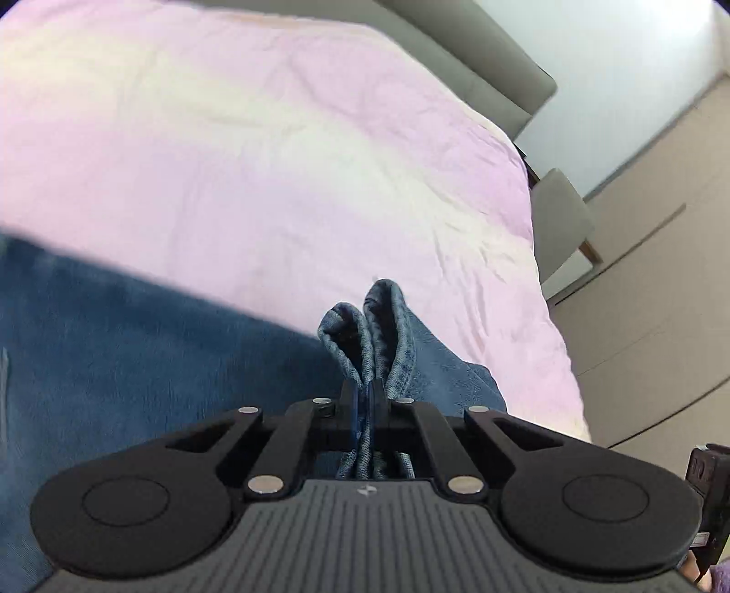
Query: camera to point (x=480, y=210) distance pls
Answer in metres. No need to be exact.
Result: The camera is separated from point (x=480, y=210) by 0.79 metres.
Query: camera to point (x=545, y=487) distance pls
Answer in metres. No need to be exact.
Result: The camera is separated from point (x=545, y=487) by 0.05 metres.
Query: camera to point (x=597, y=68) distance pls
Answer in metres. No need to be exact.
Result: The camera is separated from point (x=597, y=68) by 1.06 metres.
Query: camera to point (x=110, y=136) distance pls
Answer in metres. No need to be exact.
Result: The camera is separated from point (x=110, y=136) by 0.26 metres.
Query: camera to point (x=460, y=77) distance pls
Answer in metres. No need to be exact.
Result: The camera is separated from point (x=460, y=77) by 0.99 metres.
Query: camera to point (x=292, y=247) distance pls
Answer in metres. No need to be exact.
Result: The camera is separated from point (x=292, y=247) by 0.35 metres.
